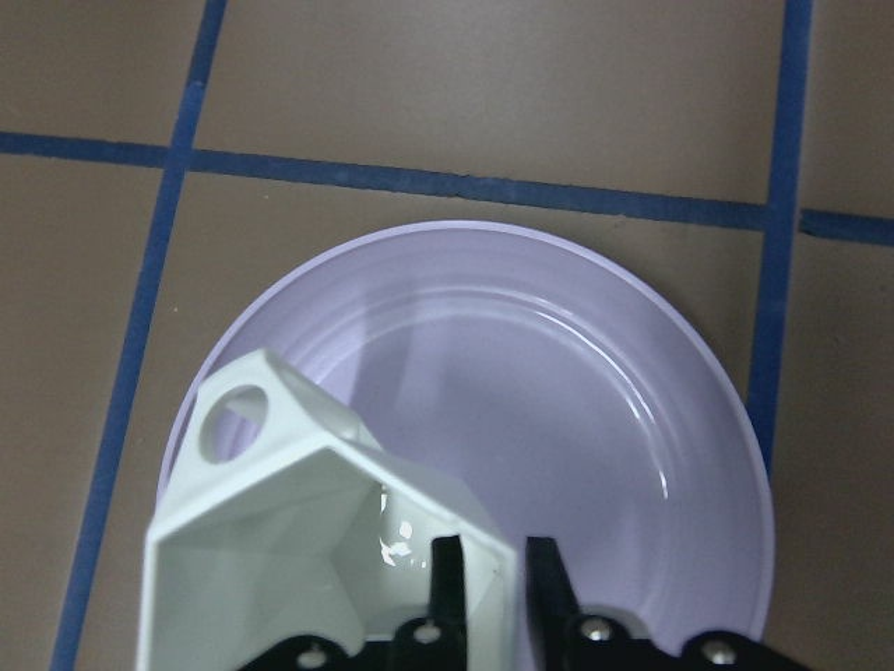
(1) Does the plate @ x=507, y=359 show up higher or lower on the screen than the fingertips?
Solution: higher
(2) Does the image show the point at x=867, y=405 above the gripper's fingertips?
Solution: yes
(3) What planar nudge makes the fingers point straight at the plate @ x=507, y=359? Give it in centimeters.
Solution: right: 0.8, up: 4.3
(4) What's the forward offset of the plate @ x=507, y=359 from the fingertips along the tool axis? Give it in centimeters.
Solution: 7.1
